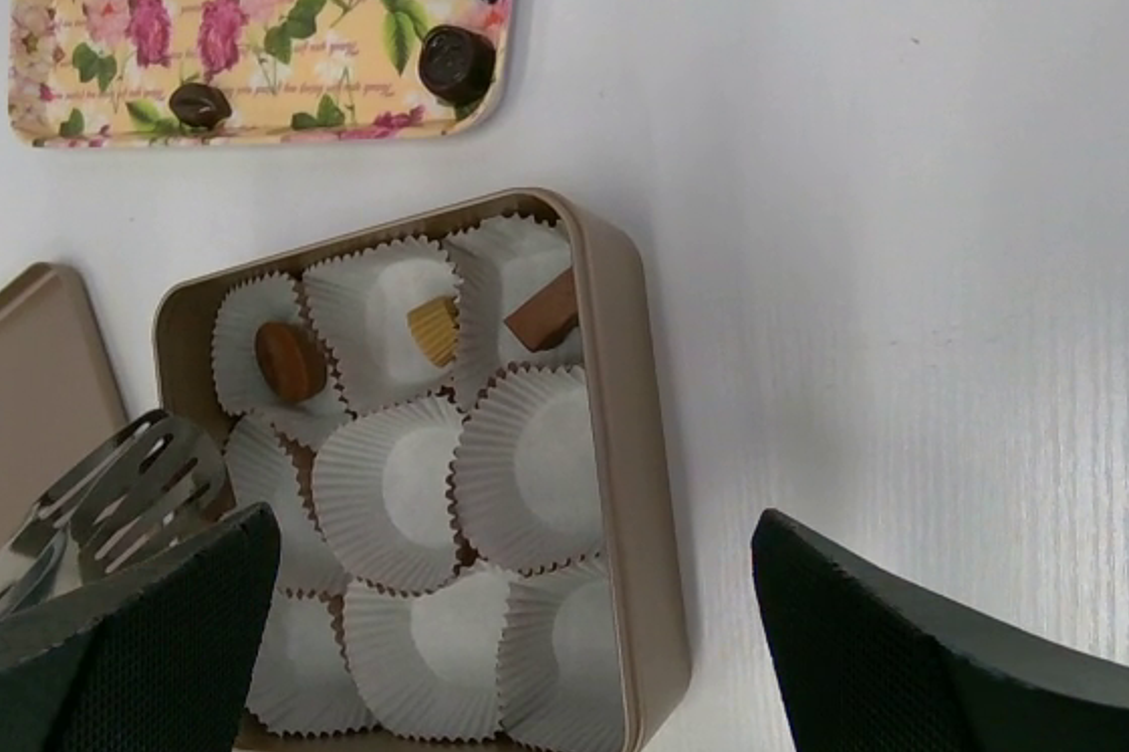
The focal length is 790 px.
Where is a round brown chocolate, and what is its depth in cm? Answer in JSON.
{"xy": [293, 363], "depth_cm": 32.8}
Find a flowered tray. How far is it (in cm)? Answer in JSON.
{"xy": [307, 35], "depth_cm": 33.7}
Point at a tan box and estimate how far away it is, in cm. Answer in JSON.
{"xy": [638, 529], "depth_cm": 24.9}
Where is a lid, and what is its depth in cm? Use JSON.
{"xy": [15, 398], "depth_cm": 44.5}
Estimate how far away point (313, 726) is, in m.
0.315
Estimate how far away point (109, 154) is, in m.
0.401
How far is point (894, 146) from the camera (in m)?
0.243
